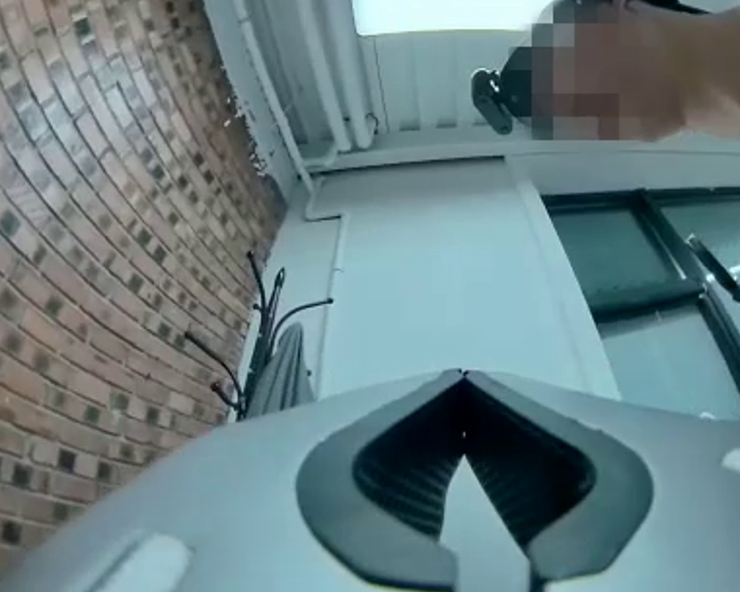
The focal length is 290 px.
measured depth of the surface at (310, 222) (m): 1.576
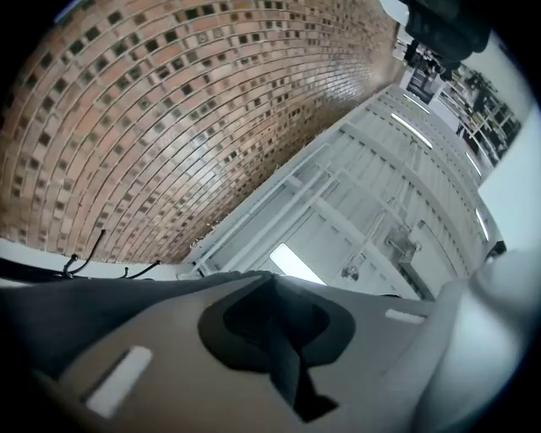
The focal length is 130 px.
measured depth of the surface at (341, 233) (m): 1.528
